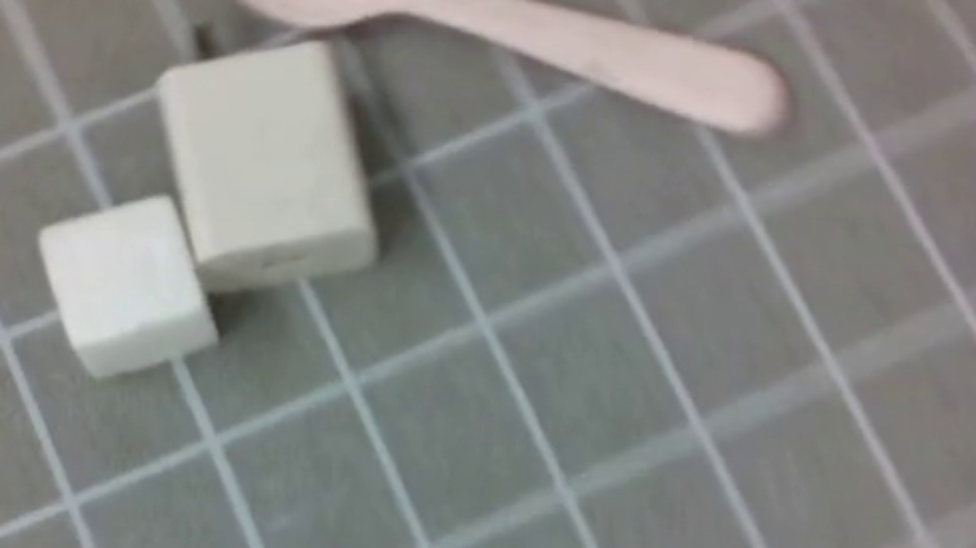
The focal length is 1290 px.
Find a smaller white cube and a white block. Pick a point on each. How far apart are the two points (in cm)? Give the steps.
Smaller white cube: at (128, 282), depth ≈ 32.4 cm
White block: at (263, 160), depth ≈ 33.1 cm
Offset in the image plane ≈ 4.6 cm
Depth offset = 33.1 − 32.4 = 0.7 cm
Straight-line distance = √(offset in the image plane² + depth offset²) = √(4.6² + 0.7²) = 4.7 cm
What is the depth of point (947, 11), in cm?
37.2
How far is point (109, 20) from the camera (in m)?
0.38
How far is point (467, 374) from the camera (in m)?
0.35
